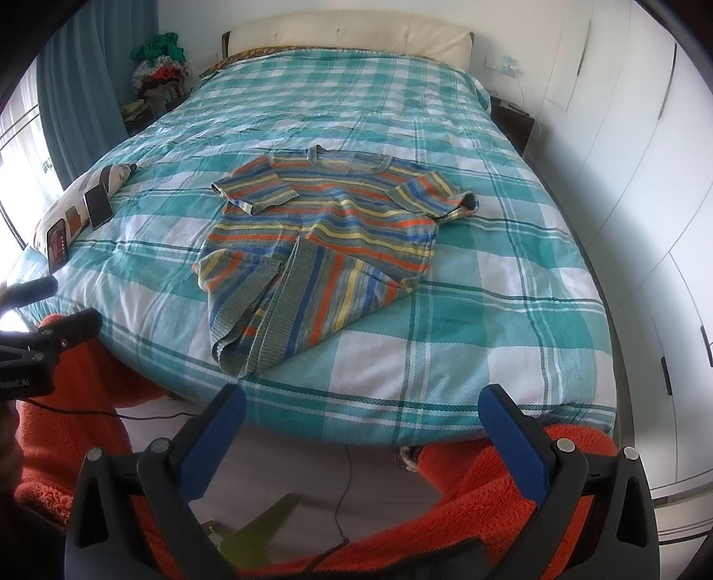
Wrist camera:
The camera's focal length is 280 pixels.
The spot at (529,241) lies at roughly 0.41 metres from the camera.
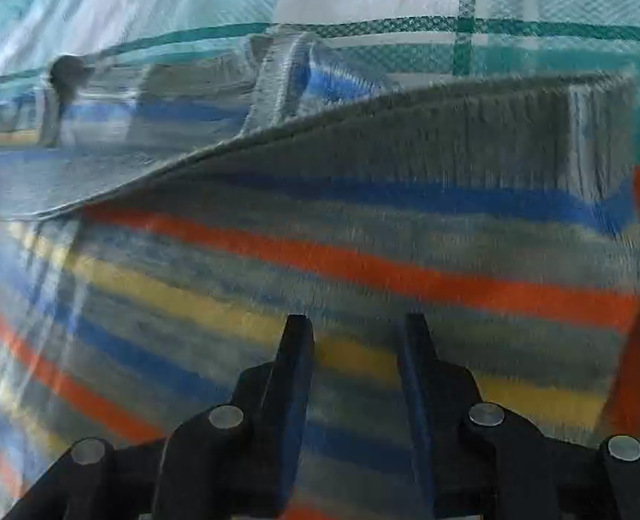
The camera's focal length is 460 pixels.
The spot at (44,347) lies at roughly 0.19 metres from the camera.
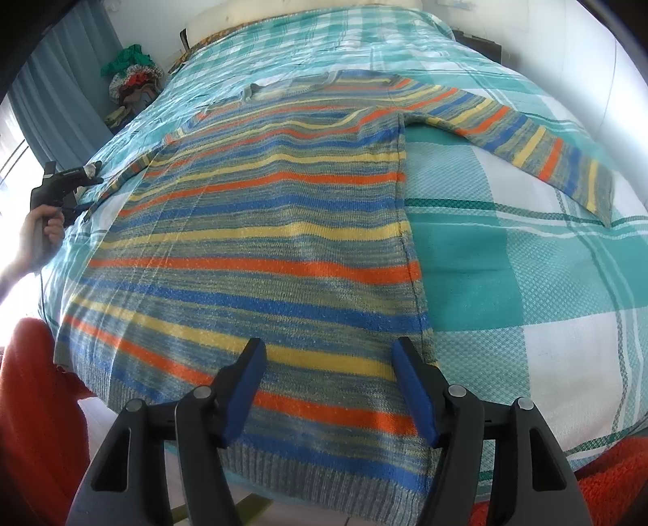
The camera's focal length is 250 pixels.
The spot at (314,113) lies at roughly 0.25 metres from the camera.
